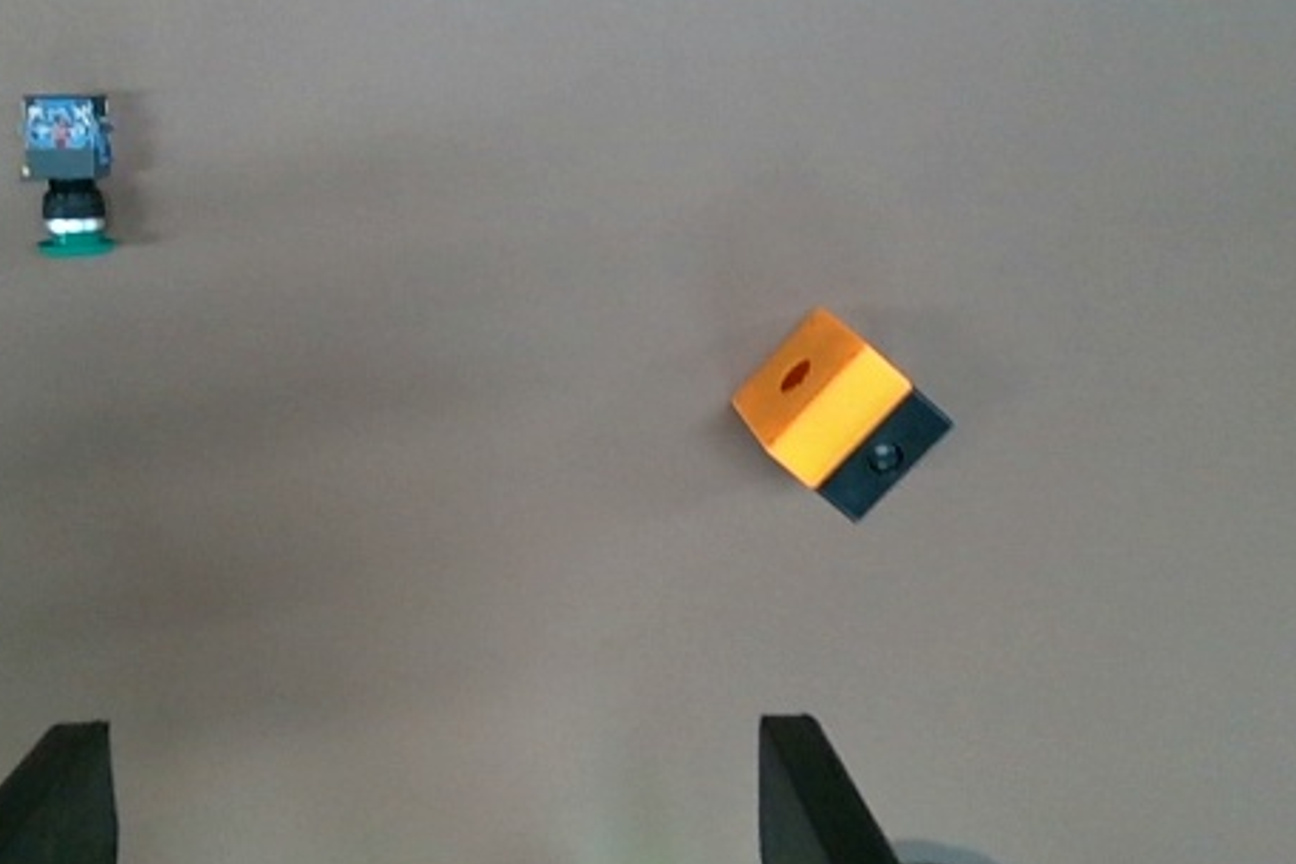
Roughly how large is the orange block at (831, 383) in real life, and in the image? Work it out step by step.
Real span ≈ 7.1 cm
Opposite edges: (768, 450), (868, 345)
Span in pixels = sqrt((868 - 768)^2 + (450 - 345)^2) = 145 px
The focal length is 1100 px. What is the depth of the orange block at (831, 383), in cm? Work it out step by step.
Distance from the camera = focal length * real span / span in pixels = 1100 * 7.1 / 145 = 53.9 cm
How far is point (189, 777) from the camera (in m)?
0.67
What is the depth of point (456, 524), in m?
0.63
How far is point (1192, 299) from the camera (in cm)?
61.3
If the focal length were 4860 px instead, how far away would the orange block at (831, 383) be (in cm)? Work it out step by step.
Distance from the camera = focal length * real span / span in pixels = 4860 * 7.1 / 145 = 238.0 cm
